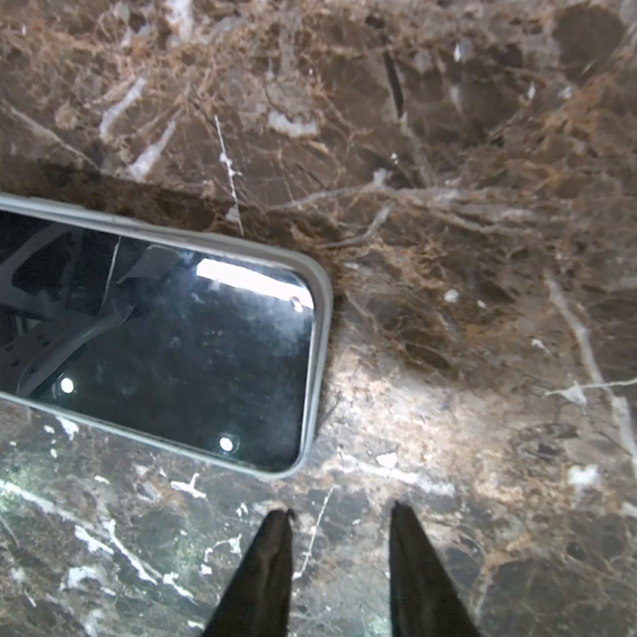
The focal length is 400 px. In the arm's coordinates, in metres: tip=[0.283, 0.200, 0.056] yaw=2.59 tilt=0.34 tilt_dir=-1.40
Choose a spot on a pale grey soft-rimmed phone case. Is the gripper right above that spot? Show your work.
Pale grey soft-rimmed phone case: pixel (39, 208)
Spot straight below the gripper: (365, 429)
Gap right in the picture ≈ -0.104 m
Gap up in the picture ≈ 0.069 m
Picture right, in the arm's axes = (cos(yaw), sin(yaw)) = (cos(2.59), sin(2.59)) = (-0.852, 0.524)
Picture up, in the arm's axes = (-sin(yaw), cos(yaw)) = (-0.524, -0.852)
Move = gap right × picture right + gap up × picture up = -0.104 × (-0.852, 0.524) + 0.069 × (-0.524, -0.852) = (0.052, -0.113) m
Goal = tip + move = (0.283, 0.200) + (0.052, -0.113) = (0.335, 0.087) m
Distance to move = √(0.052² + (-0.113)²) = 0.124 m
Lined up (within 0.02 m)? 0.124 ≥ 0.02, so no
